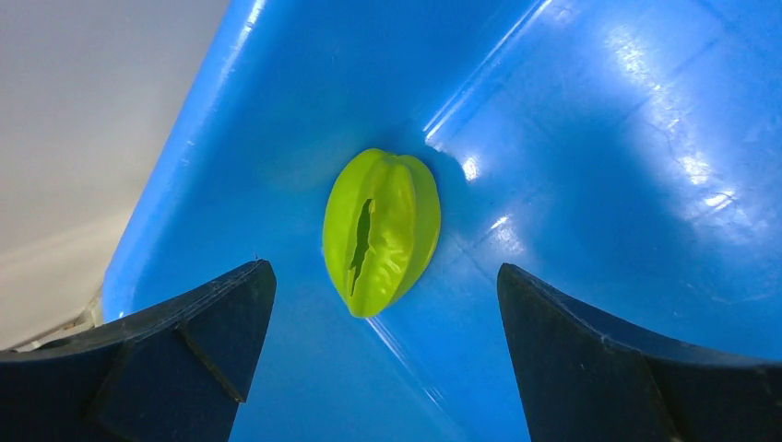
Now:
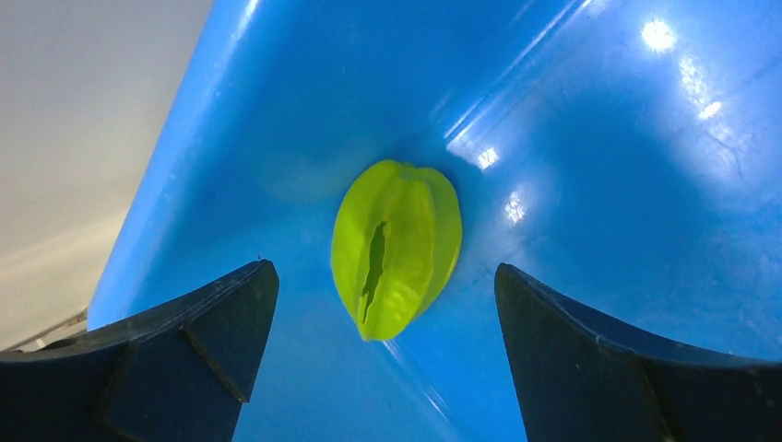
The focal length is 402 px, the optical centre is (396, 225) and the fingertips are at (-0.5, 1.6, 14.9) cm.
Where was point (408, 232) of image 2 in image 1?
[391, 211]
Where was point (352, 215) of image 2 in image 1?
[342, 198]
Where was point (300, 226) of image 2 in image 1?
[294, 212]
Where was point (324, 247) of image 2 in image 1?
[316, 234]
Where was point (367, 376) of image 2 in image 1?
[358, 358]
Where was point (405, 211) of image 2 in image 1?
[388, 191]
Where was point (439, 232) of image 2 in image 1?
[419, 213]
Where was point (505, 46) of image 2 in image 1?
[477, 44]
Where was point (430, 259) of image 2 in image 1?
[410, 236]
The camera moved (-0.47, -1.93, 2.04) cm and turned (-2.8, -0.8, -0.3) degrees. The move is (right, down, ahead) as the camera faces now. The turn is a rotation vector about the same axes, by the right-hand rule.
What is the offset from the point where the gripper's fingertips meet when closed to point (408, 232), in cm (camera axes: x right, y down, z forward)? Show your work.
Match in image 1: (391, 211)
Lens distortion: small
Without the rotation = (391, 211) rotated by (2.8, 0.8, 0.3) degrees = (397, 191)
Disparity in y = 191 - 232 = -41 px
Pixels from centre = 191 - 225 = -34 px
Depth = (focal length * move down - pixels from centre * move ahead) / disparity = (402 * (-1.93) - (-34) * 2.04) / (-41) = (-775.86 - (-69.36)) / (-41) = -706.5 / (-41) = 17.2 cm
Right of the camera = (x - centre x) * depth / focal length = (408 - 396) * 17.2 / 402 = 0.5 cm
Down from the camera = (y - centre y) * depth / focal length = (232 - 225) * 17.2 / 402 = 0.3 cm
From the fingertips = (right, down, depth) - fingertips = (0.5, 0.3, 17.2) - (-0.5, 1.6, 14.9) = (1.0, -1.3, 2.3) cm
Would the fingertips close on that exact spot? no
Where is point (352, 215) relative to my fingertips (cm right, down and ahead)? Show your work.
Match in image 1: (342, 198)
Lens distortion: small
Without the rotation = (342, 198) rotated by (2.8, 0.8, 0.3) degrees = (348, 178)
Disparity in y = 178 - 215 = -37 px
Pixels from centre = 178 - 225 = -47 px
Depth = (focal length * move down - pixels from centre * move ahead) / disparity = (402 * (-1.93) - (-47) * 2.04) / (-37) = (-775.86 - (-95.88)) / (-37) = -679.98 / (-37) = 18.4 cm
Right of the camera = (x - centre x) * depth / focal length = (352 - 396) * 18.4 / 402 = -2.0 cm
Down from the camera = (y - centre y) * depth / focal length = (215 - 225) * 18.4 / 402 = -0.5 cm
From the fingertips = (right, down, depth) - fingertips = (-2.0, -0.5, 18.4) - (-0.5, 1.6, 14.9) = (-1.5, -2.1, 3.5) cm
Would the fingertips close on that exact spot? no
